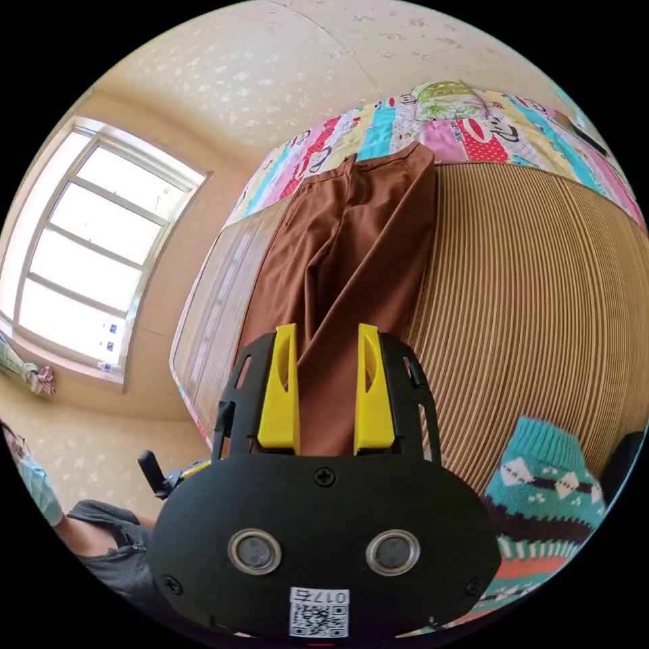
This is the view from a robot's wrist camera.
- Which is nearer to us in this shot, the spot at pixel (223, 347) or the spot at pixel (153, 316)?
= spot at pixel (223, 347)
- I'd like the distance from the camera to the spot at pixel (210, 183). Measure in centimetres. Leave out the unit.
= 115.4
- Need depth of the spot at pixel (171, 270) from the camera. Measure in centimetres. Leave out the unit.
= 115.5
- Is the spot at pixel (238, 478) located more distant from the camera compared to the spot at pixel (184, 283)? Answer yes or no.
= No
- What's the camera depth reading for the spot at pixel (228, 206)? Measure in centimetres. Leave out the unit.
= 129.9
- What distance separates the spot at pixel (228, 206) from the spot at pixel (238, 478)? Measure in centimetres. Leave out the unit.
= 183.5
